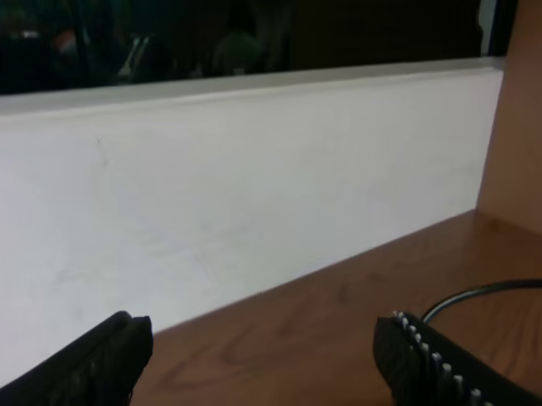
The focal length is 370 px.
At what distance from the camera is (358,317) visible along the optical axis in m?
0.63

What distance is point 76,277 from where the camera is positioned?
485 millimetres

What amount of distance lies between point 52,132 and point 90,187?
0.259ft

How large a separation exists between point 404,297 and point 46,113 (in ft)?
2.06

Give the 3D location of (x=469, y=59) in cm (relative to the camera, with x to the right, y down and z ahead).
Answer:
(48.5, -35.2, 89.8)

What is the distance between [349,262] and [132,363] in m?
0.72

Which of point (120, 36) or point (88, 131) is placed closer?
point (88, 131)

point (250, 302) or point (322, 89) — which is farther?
point (250, 302)

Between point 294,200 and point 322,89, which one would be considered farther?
point 294,200

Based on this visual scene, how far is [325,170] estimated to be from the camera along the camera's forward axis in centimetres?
65.9

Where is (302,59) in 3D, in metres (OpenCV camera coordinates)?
(0.056, -0.263, 0.669)

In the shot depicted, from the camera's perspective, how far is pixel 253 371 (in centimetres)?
52.3

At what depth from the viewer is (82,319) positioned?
0.51 meters

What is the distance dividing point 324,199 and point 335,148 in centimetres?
9.6

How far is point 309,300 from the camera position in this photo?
0.67 meters

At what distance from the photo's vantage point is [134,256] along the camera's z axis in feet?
1.71

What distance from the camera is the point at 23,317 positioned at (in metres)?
0.47
